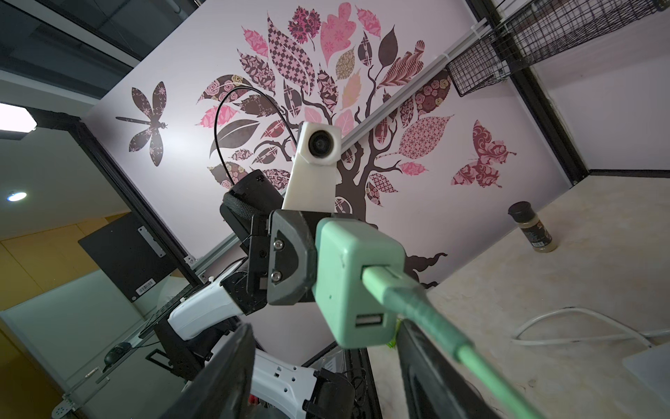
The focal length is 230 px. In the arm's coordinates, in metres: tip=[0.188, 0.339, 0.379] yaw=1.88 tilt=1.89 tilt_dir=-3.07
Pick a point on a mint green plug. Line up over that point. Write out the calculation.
Mint green plug: at (352, 246)
Going straight down, the gripper lands at: (328, 335)
Error right in the image ~ 0.028 m
Error up in the image ~ -0.005 m (as if seen from straight overhead; perspective puts the point's pixel above the landing spot)
Image right, in the arm's axes = (cos(yaw), sin(yaw)) = (cos(1.88), sin(1.88)) = (-0.304, 0.953)
Image up, in the arm's axes = (-sin(yaw), cos(yaw)) = (-0.953, -0.304)
Move = error right * image right + error up * image up = 0.028 * (-0.304, 0.953) + (-0.005) * (-0.953, -0.304) = (-0.004, 0.028) m
Goal = tip + move = (0.188, 0.339) + (-0.004, 0.028) = (0.184, 0.367) m
Distance to move = sqrt((-0.004)**2 + 0.028**2) = 0.028 m
Lined up before the move (within 0.02 m)? 0.028 >= 0.02, so no
